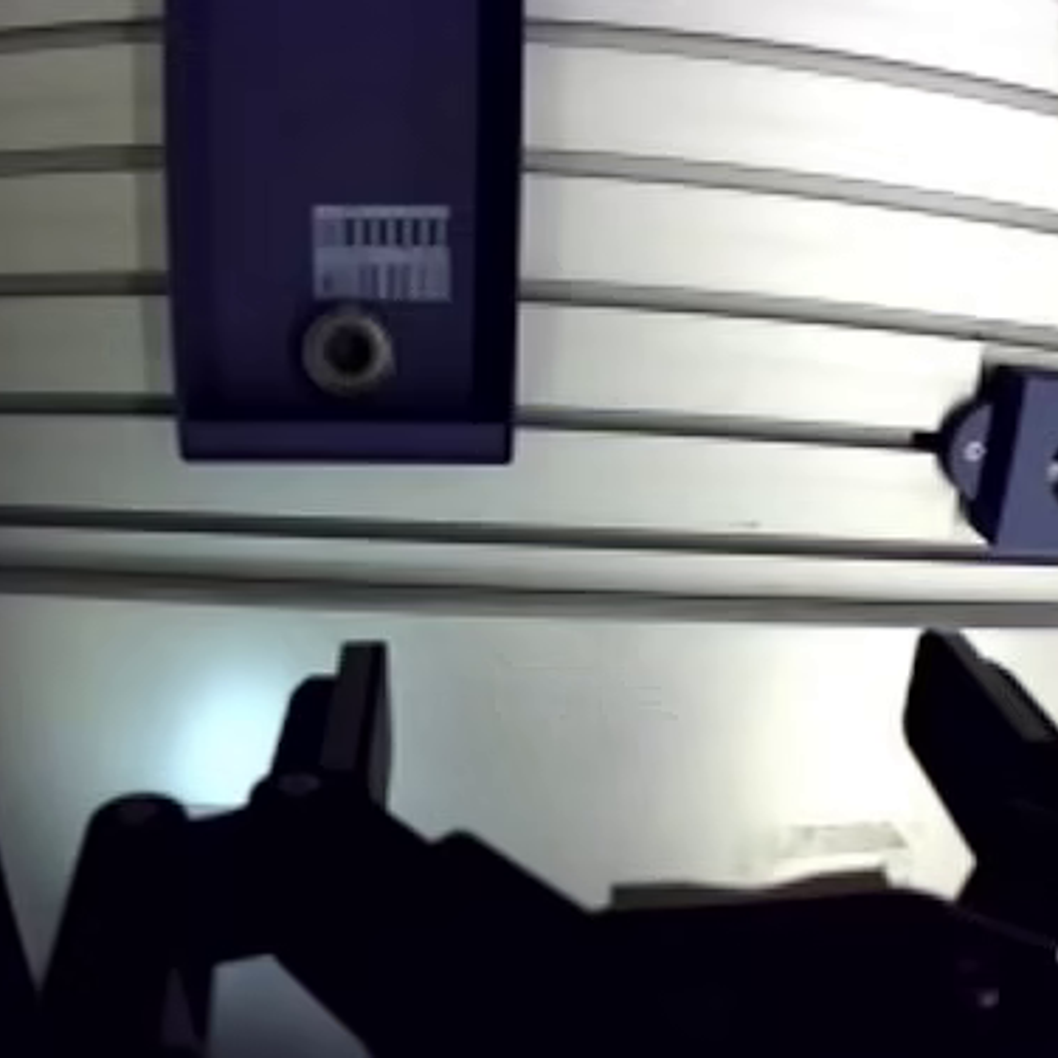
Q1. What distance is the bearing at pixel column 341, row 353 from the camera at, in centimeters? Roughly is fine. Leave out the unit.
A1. 40

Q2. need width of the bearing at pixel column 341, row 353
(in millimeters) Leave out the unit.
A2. 33

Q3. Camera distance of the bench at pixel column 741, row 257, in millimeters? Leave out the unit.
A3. 396

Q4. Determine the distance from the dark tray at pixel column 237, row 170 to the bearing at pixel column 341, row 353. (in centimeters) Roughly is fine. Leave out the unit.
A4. 8

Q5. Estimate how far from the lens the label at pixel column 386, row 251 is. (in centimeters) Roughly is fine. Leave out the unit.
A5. 39

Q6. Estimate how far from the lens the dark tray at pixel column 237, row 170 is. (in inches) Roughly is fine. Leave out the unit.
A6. 15

